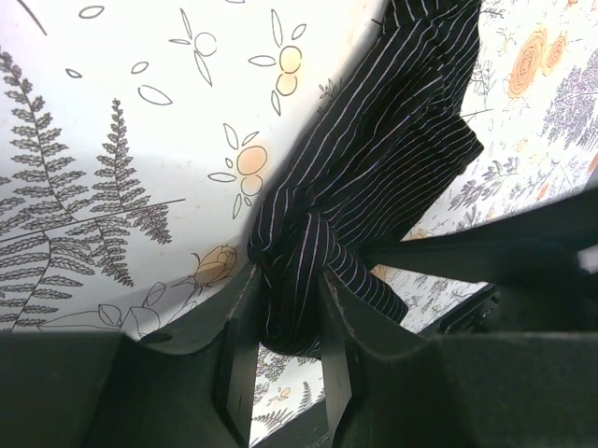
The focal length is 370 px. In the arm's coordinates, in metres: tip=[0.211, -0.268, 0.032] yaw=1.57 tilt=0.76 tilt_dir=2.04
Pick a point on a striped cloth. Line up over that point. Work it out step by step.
Striped cloth: at (391, 142)
Going straight down, the gripper lands at: (288, 271)
Gap right in the picture ≈ 0.051 m
Gap up in the picture ≈ 0.044 m
Picture right, in the arm's axes = (cos(yaw), sin(yaw)) = (cos(1.57), sin(1.57)) = (0.001, 1.000)
Picture up, in the arm's axes = (-sin(yaw), cos(yaw)) = (-1.000, 0.001)
Move = gap right × picture right + gap up × picture up = 0.051 × (0.001, 1.000) + 0.044 × (-1.000, 0.001) = (-0.044, 0.051) m
Goal = tip + move = (0.211, -0.268) + (-0.044, 0.051) = (0.167, -0.217) m
Length of the move = √((-0.044)² + 0.051²) = 0.067 m
Lined up before moving (within 0.02 m)? 0.067 ≥ 0.02, so no
